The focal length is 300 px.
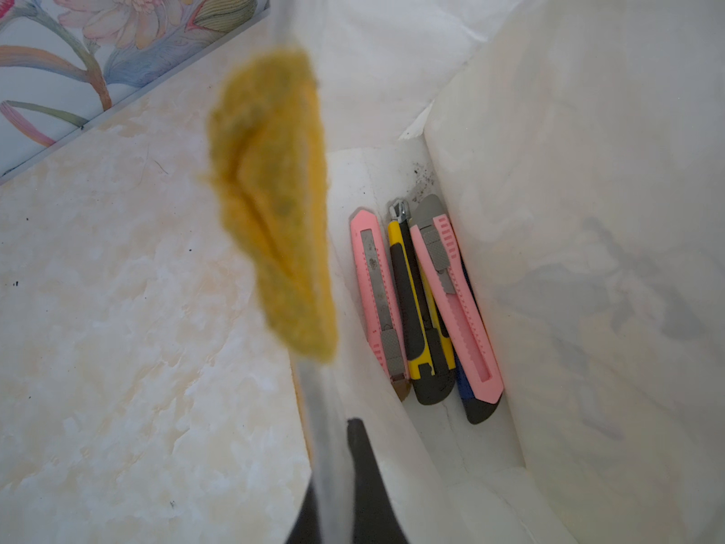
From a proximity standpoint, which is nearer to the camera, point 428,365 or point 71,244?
point 428,365

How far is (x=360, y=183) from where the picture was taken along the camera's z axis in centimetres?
28.0

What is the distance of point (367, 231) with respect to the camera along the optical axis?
26.6cm

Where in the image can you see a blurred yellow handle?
(274,212)

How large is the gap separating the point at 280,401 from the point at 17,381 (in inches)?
9.83

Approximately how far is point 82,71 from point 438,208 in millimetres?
347

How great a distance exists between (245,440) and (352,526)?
24.8 centimetres

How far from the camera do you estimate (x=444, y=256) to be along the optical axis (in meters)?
0.247

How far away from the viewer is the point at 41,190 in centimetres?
28.4

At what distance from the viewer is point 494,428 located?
0.866 ft

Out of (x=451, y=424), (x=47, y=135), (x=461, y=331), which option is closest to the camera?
(x=461, y=331)

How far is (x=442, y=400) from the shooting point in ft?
0.840

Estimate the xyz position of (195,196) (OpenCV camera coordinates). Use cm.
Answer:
(-16.0, -6.8, 28.3)

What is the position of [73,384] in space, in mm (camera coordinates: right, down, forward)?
(-268, 97, 270)

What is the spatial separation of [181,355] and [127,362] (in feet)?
0.170

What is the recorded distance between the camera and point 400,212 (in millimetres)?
269

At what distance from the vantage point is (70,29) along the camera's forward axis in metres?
0.234

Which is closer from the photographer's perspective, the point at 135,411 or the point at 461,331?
the point at 461,331
